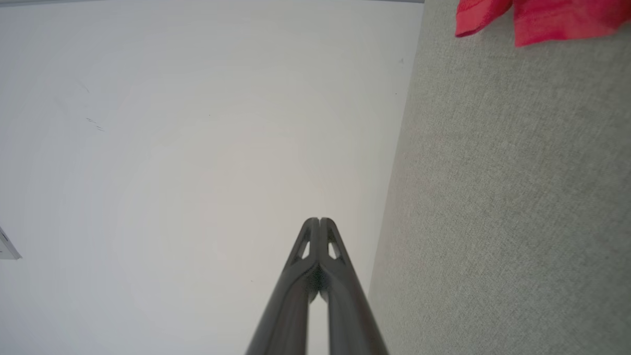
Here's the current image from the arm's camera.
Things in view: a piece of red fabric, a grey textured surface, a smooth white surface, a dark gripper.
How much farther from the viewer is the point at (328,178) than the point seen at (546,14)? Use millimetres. 523 millimetres.
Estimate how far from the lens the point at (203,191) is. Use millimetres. 643 millimetres.
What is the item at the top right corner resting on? It is resting on a grey textured surface.
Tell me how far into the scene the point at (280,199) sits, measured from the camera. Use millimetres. 666 millimetres.
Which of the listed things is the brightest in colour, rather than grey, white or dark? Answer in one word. Fabric
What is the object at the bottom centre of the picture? A dark gripper
